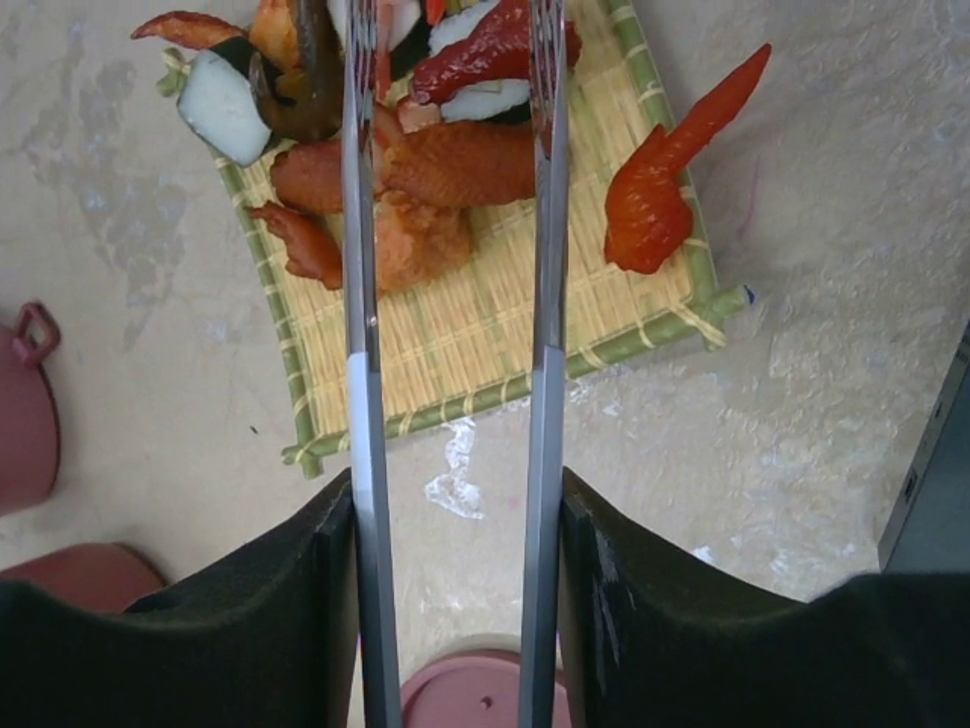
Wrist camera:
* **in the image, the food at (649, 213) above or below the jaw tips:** above
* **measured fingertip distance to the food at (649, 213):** 5 inches
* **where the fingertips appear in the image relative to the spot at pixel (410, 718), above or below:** above
